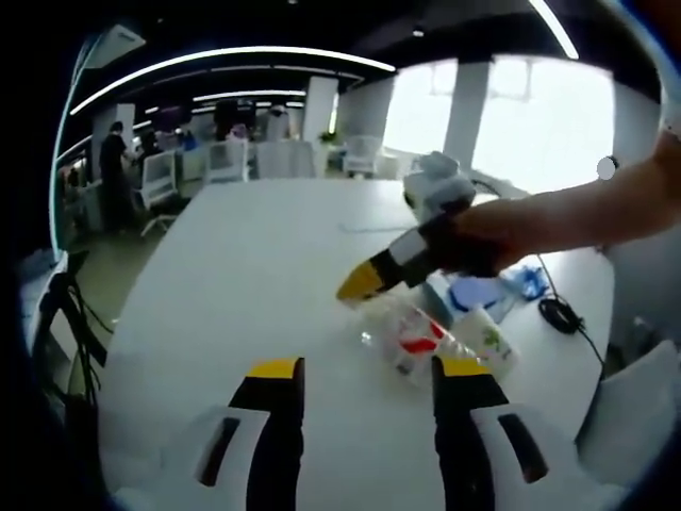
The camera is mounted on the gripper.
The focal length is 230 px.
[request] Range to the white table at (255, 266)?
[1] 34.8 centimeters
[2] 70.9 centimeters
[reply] [1]
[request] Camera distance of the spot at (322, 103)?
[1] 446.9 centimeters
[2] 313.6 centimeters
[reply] [1]
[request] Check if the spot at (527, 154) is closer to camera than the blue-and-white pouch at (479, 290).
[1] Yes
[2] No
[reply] [2]
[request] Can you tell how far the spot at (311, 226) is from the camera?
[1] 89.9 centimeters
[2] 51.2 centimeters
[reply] [2]
